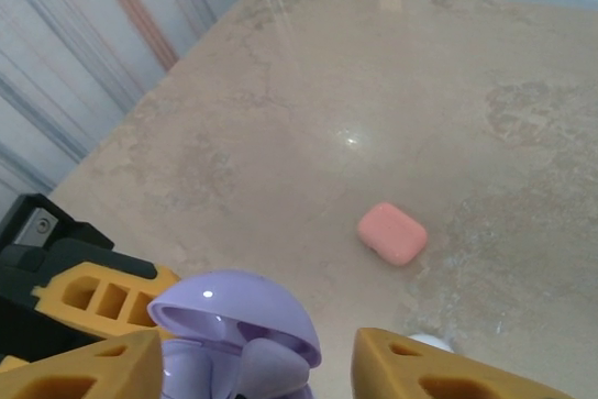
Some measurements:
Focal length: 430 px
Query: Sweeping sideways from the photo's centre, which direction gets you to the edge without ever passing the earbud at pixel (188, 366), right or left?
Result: Right.
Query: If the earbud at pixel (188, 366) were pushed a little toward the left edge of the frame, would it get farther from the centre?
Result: Yes.
